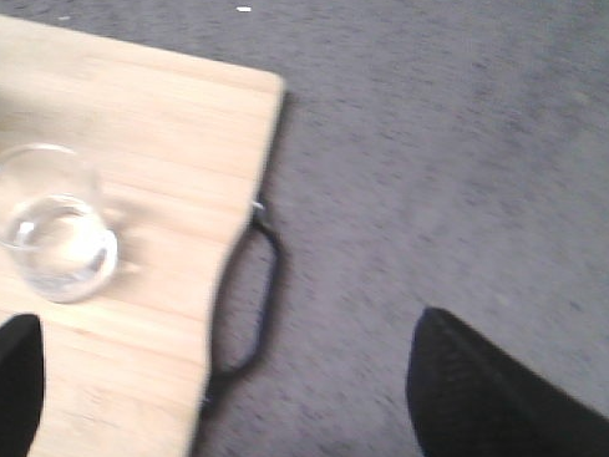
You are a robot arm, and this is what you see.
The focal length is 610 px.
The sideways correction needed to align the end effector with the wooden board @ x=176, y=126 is 3 cm to the left.
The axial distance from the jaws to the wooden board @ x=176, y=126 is 23 cm.
